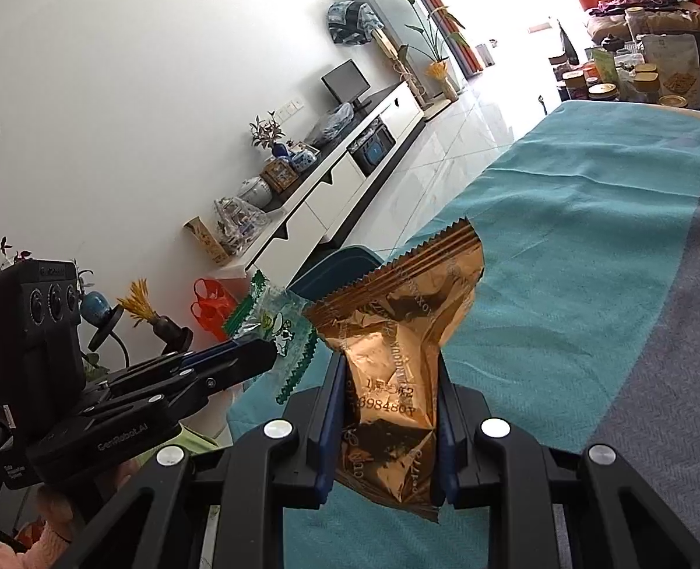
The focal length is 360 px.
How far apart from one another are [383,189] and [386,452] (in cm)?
217.9

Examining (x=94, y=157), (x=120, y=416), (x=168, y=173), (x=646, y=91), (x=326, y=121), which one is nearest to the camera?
(x=120, y=416)

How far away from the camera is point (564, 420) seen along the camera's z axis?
0.12 meters

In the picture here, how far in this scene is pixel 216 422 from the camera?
1541 mm

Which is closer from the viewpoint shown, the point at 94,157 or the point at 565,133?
the point at 565,133

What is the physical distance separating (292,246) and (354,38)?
200.9 cm

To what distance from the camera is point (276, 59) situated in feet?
6.82

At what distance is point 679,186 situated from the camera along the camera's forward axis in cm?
13.9

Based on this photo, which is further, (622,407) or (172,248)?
(172,248)

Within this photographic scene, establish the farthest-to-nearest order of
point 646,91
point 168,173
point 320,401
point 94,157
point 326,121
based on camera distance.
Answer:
1. point 326,121
2. point 168,173
3. point 94,157
4. point 646,91
5. point 320,401

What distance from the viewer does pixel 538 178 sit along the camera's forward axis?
223mm

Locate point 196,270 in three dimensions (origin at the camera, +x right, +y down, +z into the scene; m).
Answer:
(-0.803, -0.069, 1.751)

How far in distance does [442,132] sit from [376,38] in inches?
43.28

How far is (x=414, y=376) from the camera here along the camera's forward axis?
97 millimetres

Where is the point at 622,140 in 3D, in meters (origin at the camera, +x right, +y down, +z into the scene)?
(0.202, -0.108, 0.194)

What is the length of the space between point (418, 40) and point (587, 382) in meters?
3.29

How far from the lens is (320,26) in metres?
2.33

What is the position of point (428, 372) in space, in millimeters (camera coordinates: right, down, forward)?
(22, 25, 98)

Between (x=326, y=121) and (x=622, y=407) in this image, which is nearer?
(x=622, y=407)

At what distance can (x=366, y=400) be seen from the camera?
94 mm

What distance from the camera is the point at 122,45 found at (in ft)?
4.49

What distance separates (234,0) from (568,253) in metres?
2.71

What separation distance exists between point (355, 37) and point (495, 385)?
3131 mm
